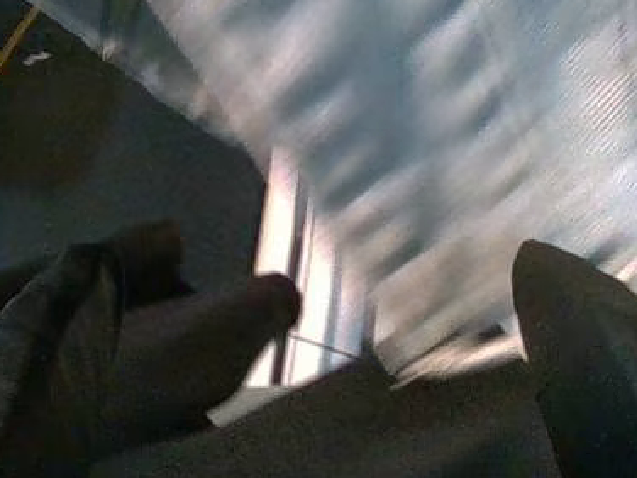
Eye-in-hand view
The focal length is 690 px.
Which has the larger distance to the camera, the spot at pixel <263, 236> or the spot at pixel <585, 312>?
The spot at pixel <263, 236>.
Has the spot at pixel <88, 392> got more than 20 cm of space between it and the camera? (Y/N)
N.
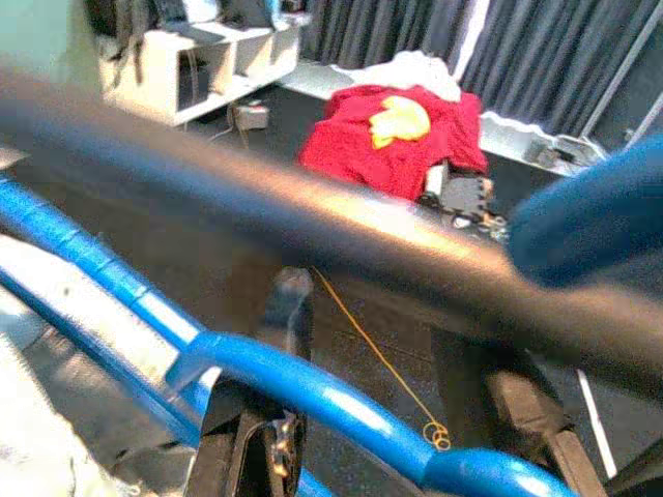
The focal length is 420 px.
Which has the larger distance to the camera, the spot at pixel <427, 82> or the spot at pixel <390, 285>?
The spot at pixel <427, 82>.
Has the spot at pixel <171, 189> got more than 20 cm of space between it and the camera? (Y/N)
N.
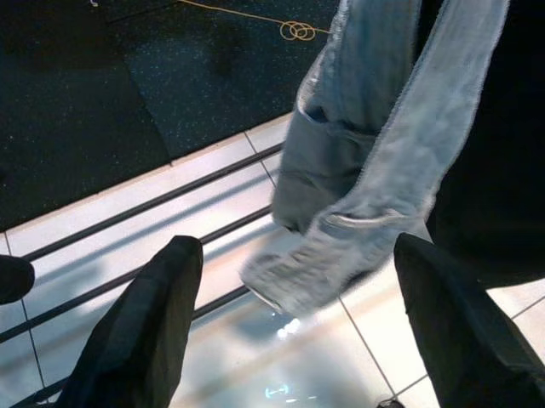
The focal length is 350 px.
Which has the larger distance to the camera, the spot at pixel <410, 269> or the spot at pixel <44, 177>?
The spot at pixel <44, 177>.
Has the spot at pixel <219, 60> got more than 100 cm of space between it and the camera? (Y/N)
N.
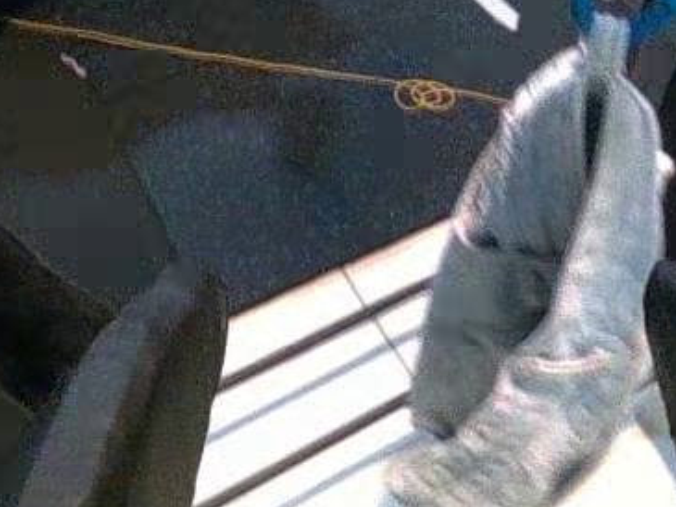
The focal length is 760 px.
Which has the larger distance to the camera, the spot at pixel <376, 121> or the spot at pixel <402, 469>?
The spot at pixel <376, 121>.
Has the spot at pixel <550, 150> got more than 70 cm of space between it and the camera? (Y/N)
N.
